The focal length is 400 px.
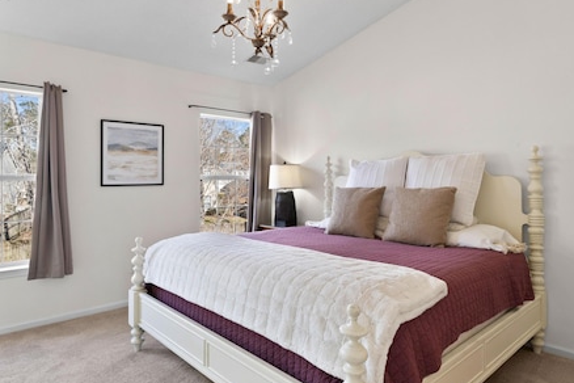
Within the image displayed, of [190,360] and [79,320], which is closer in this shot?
[190,360]

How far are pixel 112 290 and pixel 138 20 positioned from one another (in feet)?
7.86

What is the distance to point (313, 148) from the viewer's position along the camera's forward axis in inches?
175

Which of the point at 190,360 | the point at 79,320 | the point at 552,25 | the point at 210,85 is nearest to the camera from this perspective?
the point at 190,360

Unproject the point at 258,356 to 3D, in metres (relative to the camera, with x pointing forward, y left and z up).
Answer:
(1.88, 0.14, -0.76)

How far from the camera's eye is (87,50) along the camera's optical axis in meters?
3.39

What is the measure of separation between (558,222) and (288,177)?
2.40m

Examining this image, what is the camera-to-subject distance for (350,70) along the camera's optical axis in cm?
406

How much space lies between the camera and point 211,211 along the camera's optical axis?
4456mm

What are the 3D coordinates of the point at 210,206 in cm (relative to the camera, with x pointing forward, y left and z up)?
(445, 87, -16)

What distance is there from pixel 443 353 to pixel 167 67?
11.2 ft

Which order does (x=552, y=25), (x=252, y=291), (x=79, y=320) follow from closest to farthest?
1. (x=252, y=291)
2. (x=552, y=25)
3. (x=79, y=320)

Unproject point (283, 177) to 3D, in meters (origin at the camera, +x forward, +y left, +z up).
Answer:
(4.36, 0.05, 0.15)

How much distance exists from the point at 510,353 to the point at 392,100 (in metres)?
2.22

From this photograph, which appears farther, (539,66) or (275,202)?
(275,202)

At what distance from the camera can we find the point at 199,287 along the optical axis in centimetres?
220

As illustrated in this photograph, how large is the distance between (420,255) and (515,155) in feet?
4.27

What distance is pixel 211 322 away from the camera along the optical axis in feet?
7.13

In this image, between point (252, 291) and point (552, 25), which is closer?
point (252, 291)

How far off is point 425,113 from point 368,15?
1.05 metres

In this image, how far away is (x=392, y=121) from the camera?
147 inches

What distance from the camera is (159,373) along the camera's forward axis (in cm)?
248

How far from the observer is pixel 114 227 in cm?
364
